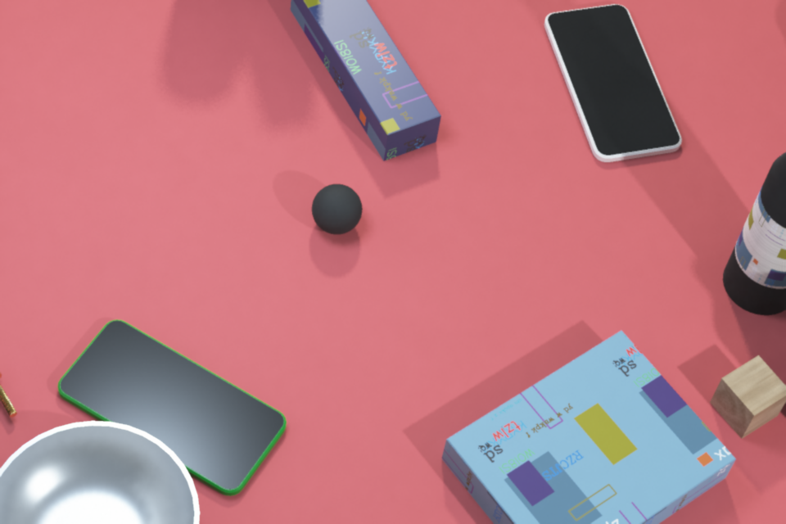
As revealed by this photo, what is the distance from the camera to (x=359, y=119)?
1.480 m

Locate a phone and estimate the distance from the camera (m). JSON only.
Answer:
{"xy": [173, 405], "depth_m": 1.316}

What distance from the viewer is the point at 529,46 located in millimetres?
1546

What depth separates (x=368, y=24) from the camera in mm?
1494

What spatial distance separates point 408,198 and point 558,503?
0.981 feet

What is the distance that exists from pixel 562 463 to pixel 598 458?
2.7 centimetres

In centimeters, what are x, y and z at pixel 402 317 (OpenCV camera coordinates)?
(0.7, 4.2, 138.5)

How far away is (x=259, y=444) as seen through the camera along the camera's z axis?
1305 mm

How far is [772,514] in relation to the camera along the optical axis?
1.322 m

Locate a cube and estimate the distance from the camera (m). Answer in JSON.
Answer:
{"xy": [749, 396], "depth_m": 1.332}

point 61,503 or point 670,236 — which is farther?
point 670,236

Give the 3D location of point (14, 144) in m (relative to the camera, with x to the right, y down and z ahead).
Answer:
(-0.303, -0.094, 1.440)

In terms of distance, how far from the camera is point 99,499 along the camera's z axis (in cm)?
127.4

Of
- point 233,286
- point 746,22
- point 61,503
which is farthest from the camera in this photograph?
point 746,22

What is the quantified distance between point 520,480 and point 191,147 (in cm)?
39.3

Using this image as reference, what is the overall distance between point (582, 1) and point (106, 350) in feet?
1.764

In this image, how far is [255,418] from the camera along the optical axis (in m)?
1.316

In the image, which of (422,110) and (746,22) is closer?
(422,110)

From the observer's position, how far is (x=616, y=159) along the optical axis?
1.482 meters
